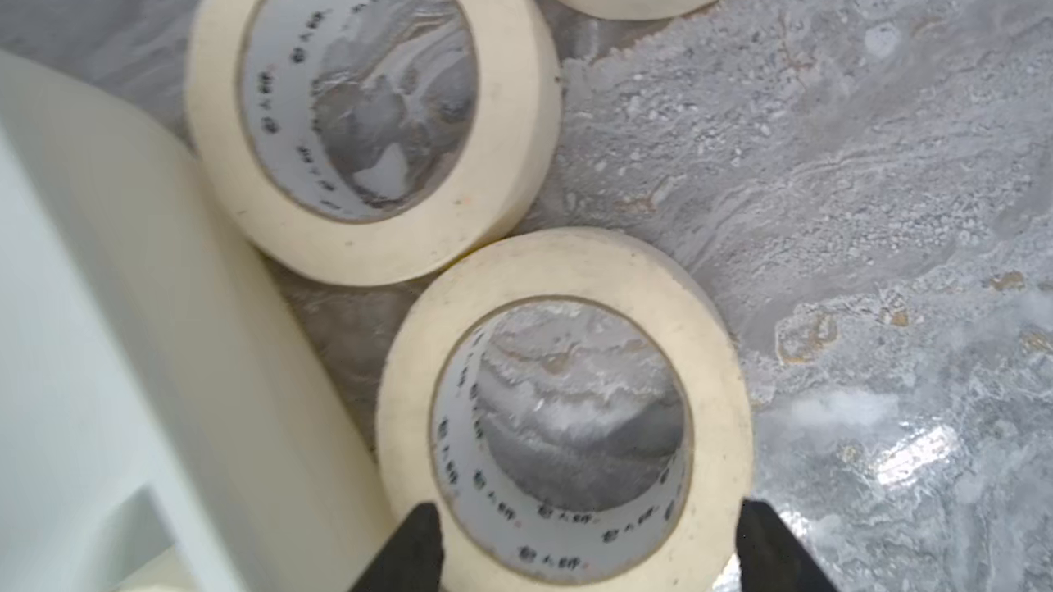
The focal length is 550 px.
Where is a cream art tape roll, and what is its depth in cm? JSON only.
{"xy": [568, 576], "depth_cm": 16.5}
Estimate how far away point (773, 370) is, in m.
0.187
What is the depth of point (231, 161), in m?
0.175
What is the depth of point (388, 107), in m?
0.206
